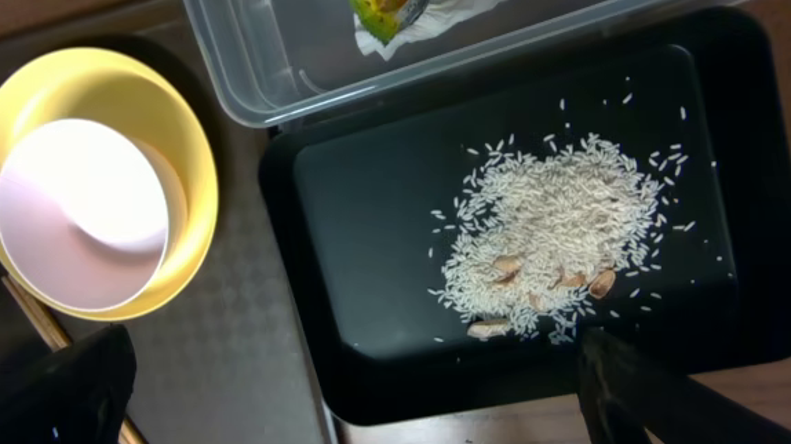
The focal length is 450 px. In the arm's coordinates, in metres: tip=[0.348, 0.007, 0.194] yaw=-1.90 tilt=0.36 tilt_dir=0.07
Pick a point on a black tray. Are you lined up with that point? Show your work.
Black tray: pixel (370, 168)
Where the gripper would land: (394, 225)
Gap right in the image ≈ -0.017 m
Gap up in the image ≈ 0.037 m
Image right, in the arm's axes = (cos(yaw), sin(yaw)) = (cos(-1.90), sin(-1.90)) = (-0.323, -0.946)
Image up, in the arm's axes = (-sin(yaw), cos(yaw)) = (0.946, -0.323)
Move = gap right × image right + gap up × image up = -0.017 × (-0.323, -0.946) + 0.037 × (0.946, -0.323) = (0.040, 0.004) m
Target = tip + move = (0.348, 0.007) + (0.040, 0.004) = (0.388, 0.011) m
Distance to move = √(0.040² + 0.004²) = 0.040 m
Lined up (within 0.02 m)? 0.040 ≥ 0.02, so no
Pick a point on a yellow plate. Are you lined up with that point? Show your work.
Yellow plate: pixel (91, 84)
Where the gripper would land: (394, 225)
Gap right in the image ≈ -0.213 m
Gap up in the image ≈ 0.093 m
Image right, in the arm's axes = (cos(yaw), sin(yaw)) = (cos(-1.90), sin(-1.90)) = (-0.323, -0.946)
Image up, in the arm's axes = (-sin(yaw), cos(yaw)) = (0.946, -0.323)
Move = gap right × image right + gap up × image up = -0.213 × (-0.323, -0.946) + 0.093 × (0.946, -0.323) = (0.157, 0.171) m
Target = tip + move = (0.348, 0.007) + (0.157, 0.171) = (0.505, 0.178) m
Distance to move = √(0.157² + 0.171²) = 0.232 m
Lined up (within 0.02 m)? 0.232 ≥ 0.02, so no
